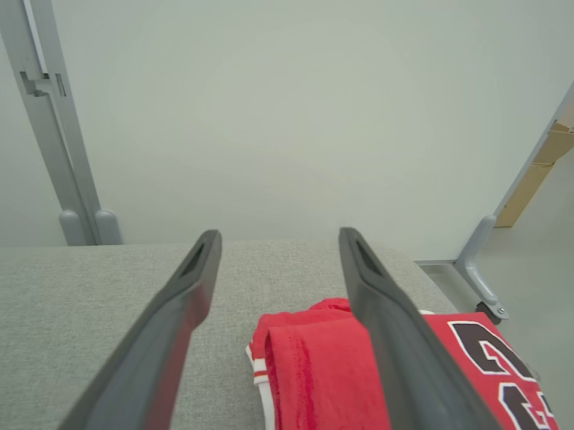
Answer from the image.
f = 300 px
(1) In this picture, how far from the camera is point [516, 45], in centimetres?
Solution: 56.2 cm
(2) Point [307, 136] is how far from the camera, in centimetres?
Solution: 58.4 cm
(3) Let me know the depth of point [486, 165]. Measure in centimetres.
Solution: 71.4 cm
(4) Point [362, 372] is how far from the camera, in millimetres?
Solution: 183 mm
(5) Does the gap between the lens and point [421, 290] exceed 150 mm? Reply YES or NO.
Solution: YES
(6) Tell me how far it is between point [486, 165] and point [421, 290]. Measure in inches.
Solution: 20.2 in
